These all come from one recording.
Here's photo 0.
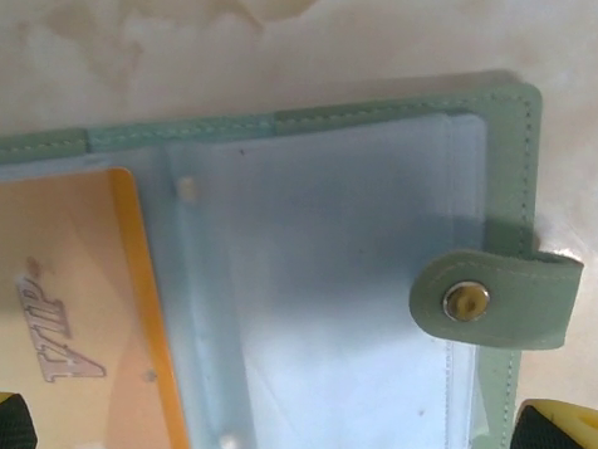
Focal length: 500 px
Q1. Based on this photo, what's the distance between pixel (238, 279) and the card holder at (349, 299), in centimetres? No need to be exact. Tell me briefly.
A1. Approximately 3 cm.

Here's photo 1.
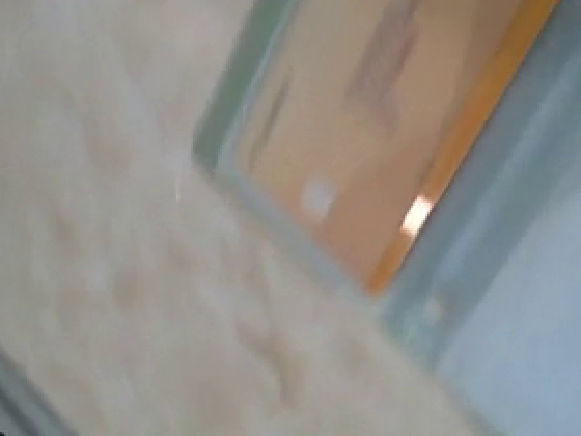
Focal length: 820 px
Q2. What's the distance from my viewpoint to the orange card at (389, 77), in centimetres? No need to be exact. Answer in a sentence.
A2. I'd estimate 19 cm.

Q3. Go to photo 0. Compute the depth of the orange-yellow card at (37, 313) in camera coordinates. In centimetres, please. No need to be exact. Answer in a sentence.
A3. The orange-yellow card at (37, 313) sits about 12 cm away.

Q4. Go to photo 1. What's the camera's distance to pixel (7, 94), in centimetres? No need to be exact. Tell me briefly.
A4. About 29 cm from the camera.

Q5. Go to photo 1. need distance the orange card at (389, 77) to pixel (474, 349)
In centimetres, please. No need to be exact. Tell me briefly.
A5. About 7 cm apart.

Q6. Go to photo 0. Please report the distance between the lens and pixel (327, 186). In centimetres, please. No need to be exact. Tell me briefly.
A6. About 12 cm.

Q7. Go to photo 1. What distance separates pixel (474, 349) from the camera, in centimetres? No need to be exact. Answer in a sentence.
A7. That's 19 cm.

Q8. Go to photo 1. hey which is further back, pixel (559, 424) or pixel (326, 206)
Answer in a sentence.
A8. That's pixel (326, 206).

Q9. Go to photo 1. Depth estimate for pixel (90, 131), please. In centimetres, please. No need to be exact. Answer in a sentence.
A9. Its depth is about 27 cm.

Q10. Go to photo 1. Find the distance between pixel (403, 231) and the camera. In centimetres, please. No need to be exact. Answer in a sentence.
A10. It's roughly 19 cm from the lens.

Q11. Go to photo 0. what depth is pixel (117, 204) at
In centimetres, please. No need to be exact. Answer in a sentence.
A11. That's 12 cm.

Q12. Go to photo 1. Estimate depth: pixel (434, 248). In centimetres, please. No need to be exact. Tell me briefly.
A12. Close to 19 cm.

